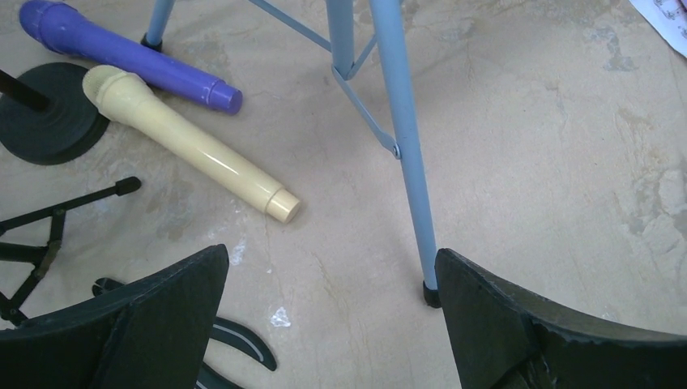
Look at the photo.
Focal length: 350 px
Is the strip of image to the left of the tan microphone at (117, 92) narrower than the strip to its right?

yes

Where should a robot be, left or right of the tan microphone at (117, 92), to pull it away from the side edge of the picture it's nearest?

right

